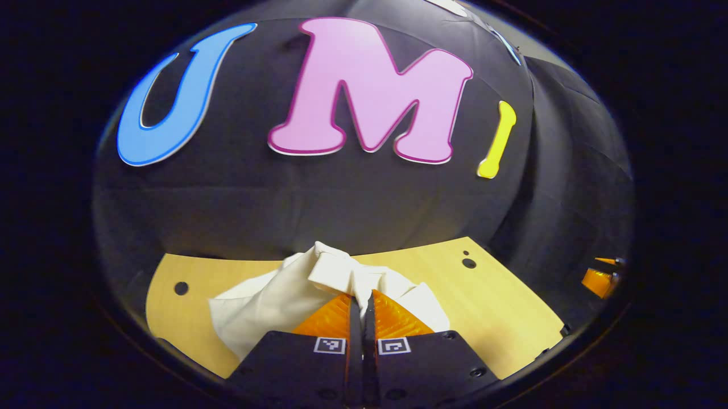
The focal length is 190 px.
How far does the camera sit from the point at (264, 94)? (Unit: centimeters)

17.8 cm.

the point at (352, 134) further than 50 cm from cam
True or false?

False.

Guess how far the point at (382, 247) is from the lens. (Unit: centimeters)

49.5 cm.

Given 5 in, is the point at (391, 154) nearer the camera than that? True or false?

False.

